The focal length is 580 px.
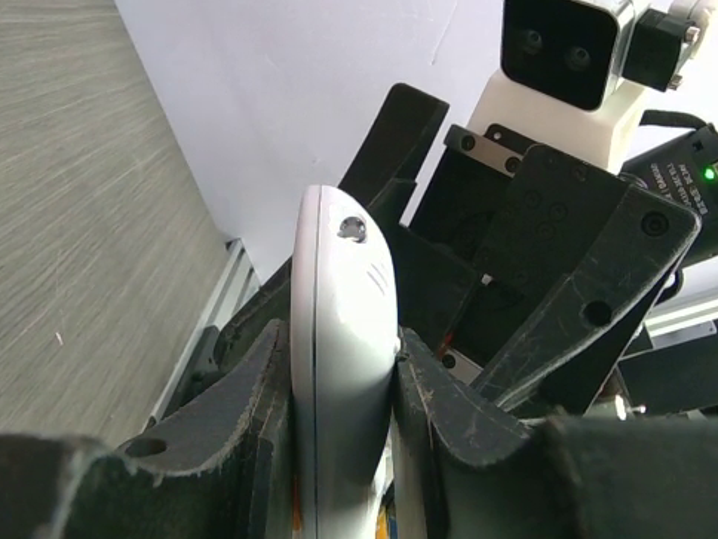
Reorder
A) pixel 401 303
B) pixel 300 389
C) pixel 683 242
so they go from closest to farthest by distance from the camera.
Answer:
pixel 300 389
pixel 683 242
pixel 401 303

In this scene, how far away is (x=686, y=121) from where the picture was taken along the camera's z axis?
25.6 cm

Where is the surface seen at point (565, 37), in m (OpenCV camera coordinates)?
(0.068, -0.077, 0.191)

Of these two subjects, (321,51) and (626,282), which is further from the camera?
(321,51)

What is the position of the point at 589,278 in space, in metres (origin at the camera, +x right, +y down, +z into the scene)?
(0.069, 0.003, 0.173)

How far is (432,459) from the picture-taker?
0.252 ft

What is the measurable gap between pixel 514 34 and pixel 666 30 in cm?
4.8

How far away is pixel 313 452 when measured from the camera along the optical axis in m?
0.103

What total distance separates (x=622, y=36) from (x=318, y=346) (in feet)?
0.493

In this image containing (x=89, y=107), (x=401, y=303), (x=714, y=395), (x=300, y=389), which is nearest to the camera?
(x=300, y=389)

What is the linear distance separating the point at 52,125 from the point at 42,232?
0.314 ft

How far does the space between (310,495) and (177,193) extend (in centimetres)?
54.8

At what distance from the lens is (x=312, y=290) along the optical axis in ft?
0.316

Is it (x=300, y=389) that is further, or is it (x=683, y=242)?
(x=683, y=242)

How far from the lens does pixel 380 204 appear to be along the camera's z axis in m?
0.205

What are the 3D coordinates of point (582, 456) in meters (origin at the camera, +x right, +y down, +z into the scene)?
(0.014, 0.012, 0.036)

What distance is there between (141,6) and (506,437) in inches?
26.25

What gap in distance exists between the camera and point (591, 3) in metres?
0.178

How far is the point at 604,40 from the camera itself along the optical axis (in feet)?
0.601

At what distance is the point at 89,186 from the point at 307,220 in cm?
39.3

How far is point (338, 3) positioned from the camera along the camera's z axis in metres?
0.631

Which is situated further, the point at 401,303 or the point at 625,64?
the point at 401,303

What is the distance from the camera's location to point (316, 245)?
101 mm
